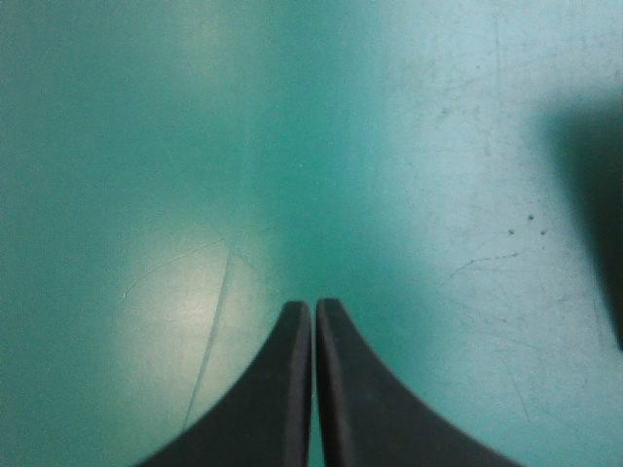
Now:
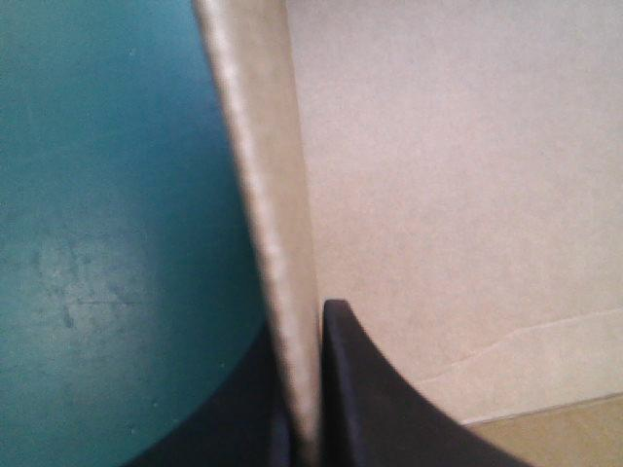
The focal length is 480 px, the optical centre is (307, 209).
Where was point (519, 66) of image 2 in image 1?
out of view
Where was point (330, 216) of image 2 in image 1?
out of view
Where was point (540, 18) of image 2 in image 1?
out of view
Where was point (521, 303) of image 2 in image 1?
out of view
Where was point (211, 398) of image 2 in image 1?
on the gripper
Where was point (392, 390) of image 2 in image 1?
on the gripper
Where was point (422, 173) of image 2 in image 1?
out of view
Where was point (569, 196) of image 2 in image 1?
out of view
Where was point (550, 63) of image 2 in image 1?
out of view
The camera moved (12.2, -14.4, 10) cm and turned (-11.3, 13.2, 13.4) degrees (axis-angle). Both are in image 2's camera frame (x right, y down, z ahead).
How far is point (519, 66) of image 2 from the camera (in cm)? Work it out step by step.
Same point in image 1: out of view, so can't triangulate
Estimated depth ~ 17.0 cm
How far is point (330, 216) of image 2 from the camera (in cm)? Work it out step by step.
Same point in image 1: out of view, so can't triangulate
Estimated depth ~ 17.6 cm
